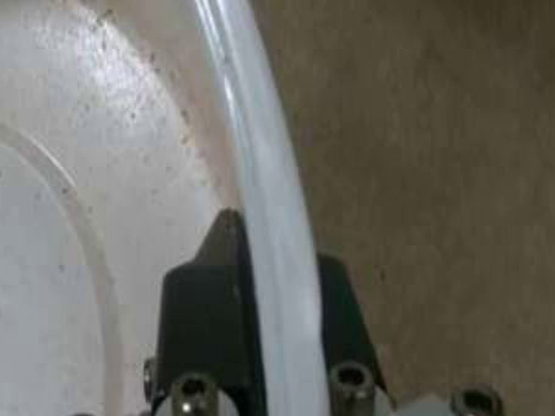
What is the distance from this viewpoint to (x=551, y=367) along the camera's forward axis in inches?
24.67

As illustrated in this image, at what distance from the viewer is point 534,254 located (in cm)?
63.4

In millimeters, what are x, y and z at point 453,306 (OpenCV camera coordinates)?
(179, 76, 653)

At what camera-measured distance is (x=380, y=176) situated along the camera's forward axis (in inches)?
26.91

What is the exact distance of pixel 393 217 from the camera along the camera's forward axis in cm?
67.5

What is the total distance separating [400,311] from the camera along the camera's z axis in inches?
26.11

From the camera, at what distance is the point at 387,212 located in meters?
0.678

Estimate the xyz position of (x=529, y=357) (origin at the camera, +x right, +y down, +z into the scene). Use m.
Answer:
(0.246, 0.111, 0.632)

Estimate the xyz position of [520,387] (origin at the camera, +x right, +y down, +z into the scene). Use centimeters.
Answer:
(23.6, 13.3, 63.2)

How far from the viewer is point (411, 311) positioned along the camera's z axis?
665mm

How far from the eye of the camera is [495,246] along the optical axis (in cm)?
64.3

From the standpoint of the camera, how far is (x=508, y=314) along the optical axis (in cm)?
63.8

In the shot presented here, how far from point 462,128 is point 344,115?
124 millimetres
